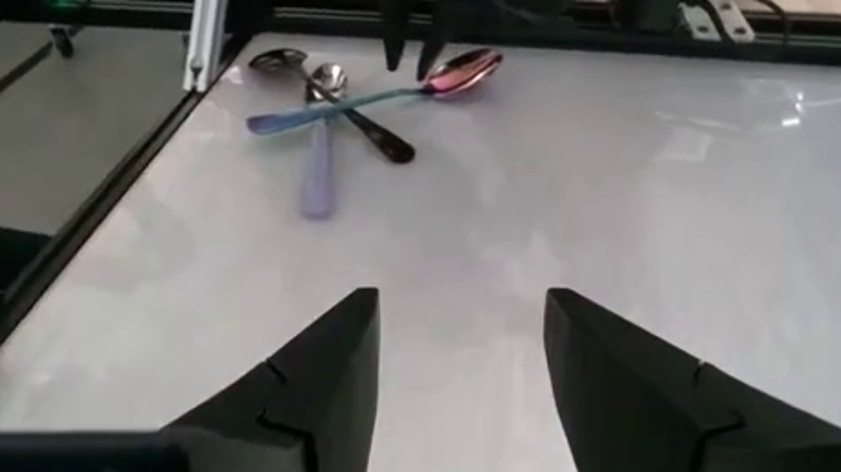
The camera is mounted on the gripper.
Q1. Wedging a spacer between the black spoon @ (280, 59) and the teal-handled spoon @ (467, 70), should it be placed just right or left of the teal-handled spoon @ (467, 70) in the image?
A: right
B: left
A1. B

Q2. If y counts upward from the bottom of the image, does max(y of the lilac handle @ (316, 173), y of the teal-handled spoon @ (467, 70)) equal the y of the lilac handle @ (316, 173)?
A: yes
B: no
A2. B

Q3. Picture this frame reflected across its horizontal center line. On which side of the teal-handled spoon @ (467, 70), right or left, does the lilac handle @ (316, 173) land?
A: right
B: left
A3. B

Q4. If a rail moved the gripper sideways until it reached the black spoon @ (280, 59), would it carry the gripper left or right in the camera image?
A: right
B: left
A4. B

